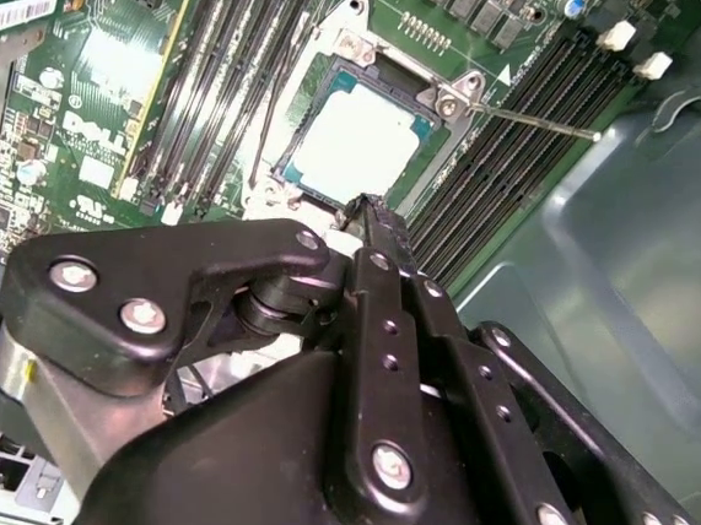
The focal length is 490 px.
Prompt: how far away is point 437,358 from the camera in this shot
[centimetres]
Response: 10.4 cm.

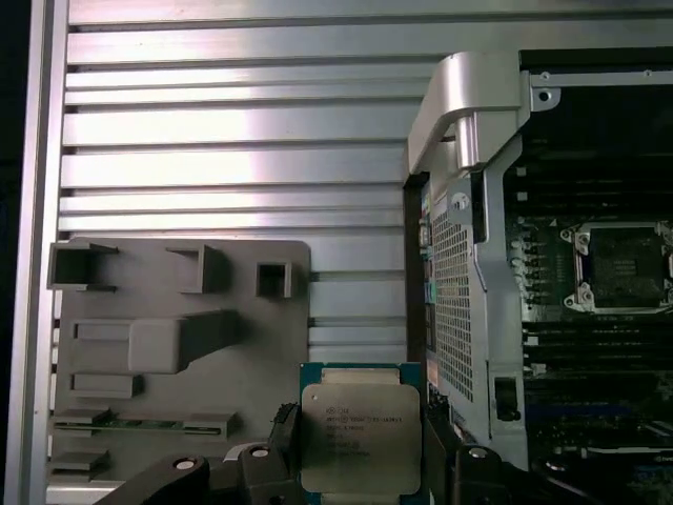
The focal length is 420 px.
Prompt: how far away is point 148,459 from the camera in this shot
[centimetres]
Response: 35.1 cm.

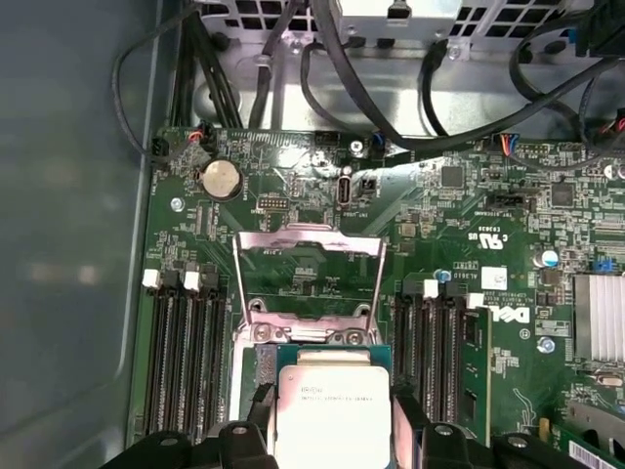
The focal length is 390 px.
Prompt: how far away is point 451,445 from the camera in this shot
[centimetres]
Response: 9.9 cm.

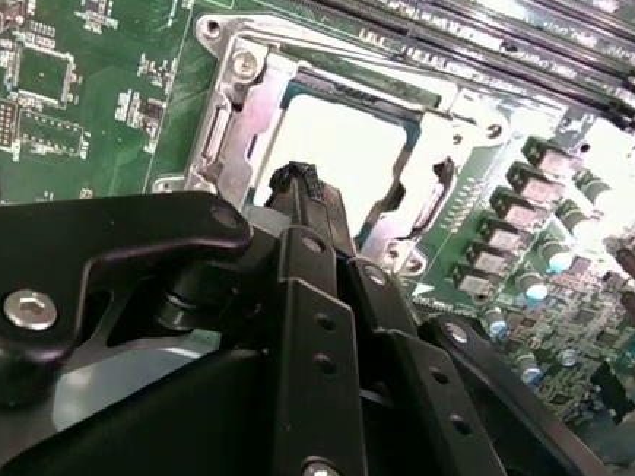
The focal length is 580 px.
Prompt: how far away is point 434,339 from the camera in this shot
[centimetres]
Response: 12.2 cm.

